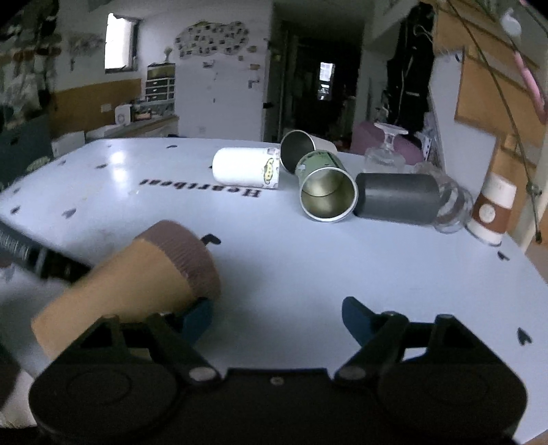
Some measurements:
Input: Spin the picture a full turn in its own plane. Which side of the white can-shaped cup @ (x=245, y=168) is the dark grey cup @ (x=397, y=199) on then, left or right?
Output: right
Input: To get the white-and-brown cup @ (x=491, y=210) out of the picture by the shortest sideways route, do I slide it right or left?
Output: right
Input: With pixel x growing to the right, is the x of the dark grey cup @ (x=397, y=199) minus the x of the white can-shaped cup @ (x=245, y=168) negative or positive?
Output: positive
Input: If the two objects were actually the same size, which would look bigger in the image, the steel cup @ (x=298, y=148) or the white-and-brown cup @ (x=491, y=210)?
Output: the white-and-brown cup
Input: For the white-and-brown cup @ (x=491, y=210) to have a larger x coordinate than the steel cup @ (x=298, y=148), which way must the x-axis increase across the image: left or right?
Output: right
